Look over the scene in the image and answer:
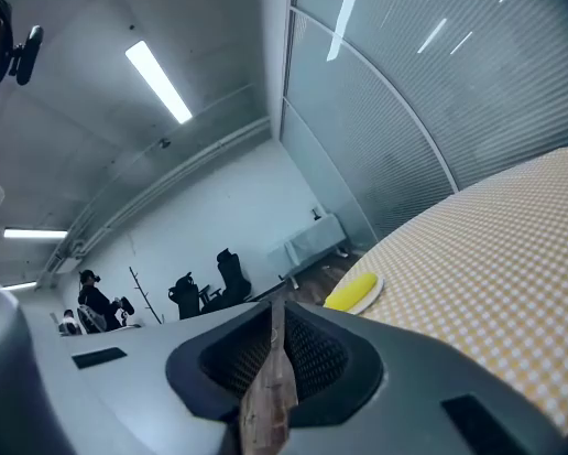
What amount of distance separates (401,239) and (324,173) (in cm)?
176.9

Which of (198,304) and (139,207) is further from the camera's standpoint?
(139,207)

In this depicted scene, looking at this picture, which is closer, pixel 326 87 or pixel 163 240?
pixel 326 87

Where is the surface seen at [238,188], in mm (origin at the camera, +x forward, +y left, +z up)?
(3097, 878, 742)

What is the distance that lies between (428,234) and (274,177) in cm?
291.0

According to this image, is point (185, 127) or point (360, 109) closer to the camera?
point (360, 109)

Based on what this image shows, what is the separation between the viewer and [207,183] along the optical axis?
3.09m

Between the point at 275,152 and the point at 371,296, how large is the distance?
325.3 cm

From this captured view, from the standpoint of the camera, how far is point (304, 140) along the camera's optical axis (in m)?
2.09

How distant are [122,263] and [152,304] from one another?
1.19 meters

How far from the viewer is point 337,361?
0.210ft

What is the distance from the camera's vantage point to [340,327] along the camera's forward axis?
0.237 ft

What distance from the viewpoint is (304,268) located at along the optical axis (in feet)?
10.00

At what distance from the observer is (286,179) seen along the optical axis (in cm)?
312.0

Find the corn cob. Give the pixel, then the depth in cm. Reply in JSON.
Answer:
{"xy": [353, 292], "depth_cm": 40.0}

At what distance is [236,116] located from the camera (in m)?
2.92

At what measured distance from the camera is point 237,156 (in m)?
3.14

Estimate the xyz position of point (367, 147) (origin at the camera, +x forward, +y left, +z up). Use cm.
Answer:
(119.7, -67.6, 64.3)
